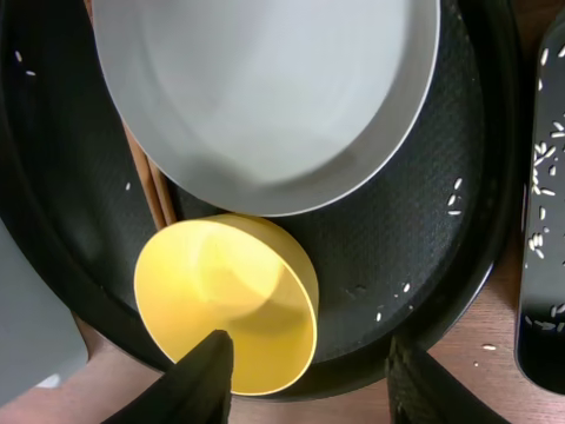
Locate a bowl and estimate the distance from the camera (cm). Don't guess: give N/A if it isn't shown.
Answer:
228,300, 28.3 centimetres
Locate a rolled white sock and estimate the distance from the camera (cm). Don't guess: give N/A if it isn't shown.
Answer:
N/A
